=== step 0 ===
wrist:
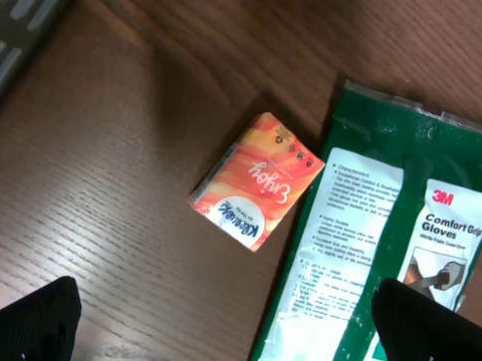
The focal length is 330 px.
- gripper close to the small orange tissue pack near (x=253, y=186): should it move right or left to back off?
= left
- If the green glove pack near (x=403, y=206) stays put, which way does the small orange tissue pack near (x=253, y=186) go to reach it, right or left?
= right
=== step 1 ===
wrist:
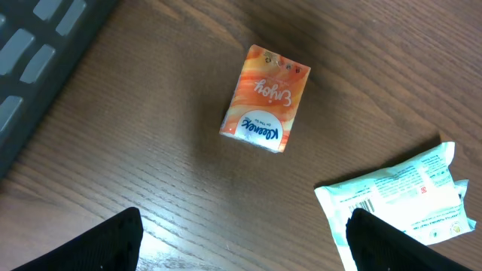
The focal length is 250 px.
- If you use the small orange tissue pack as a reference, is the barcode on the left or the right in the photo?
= right
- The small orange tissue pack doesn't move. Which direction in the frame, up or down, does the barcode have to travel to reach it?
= up
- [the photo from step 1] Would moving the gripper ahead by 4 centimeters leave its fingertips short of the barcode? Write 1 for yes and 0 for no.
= 1
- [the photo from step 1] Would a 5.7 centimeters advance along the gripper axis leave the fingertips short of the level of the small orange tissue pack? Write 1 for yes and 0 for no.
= 1
